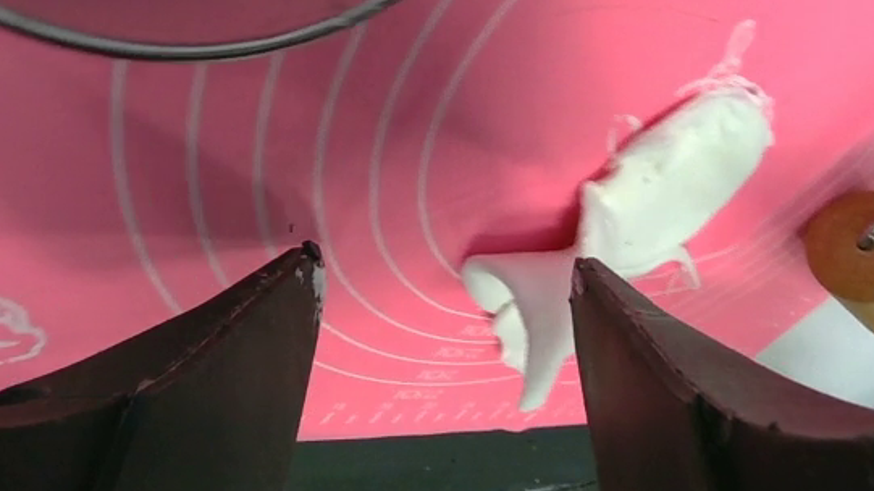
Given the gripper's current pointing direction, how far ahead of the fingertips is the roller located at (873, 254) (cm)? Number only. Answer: 5.2
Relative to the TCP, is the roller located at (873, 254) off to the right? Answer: Yes
